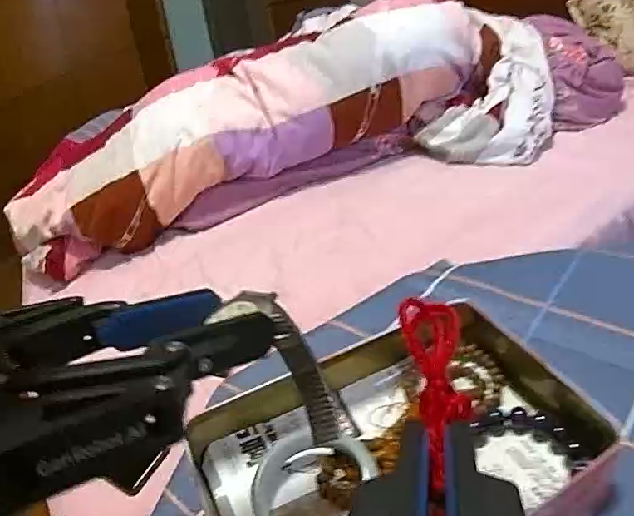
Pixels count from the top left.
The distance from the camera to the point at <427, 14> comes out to 96.8 centimeters.
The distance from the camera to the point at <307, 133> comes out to 95.0 centimeters.
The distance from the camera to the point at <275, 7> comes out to 274.7 centimeters.
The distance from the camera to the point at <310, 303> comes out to 68.5 centimeters.
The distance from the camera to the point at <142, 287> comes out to 84.5 centimeters.
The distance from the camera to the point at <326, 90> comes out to 93.8 centimeters.
